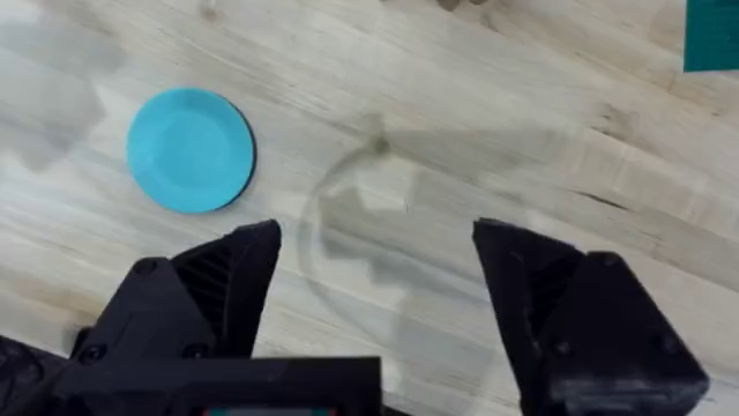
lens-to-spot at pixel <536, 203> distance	40.8 centimetres.
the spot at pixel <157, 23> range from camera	37.9 centimetres.
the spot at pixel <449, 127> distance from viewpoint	39.6 centimetres.
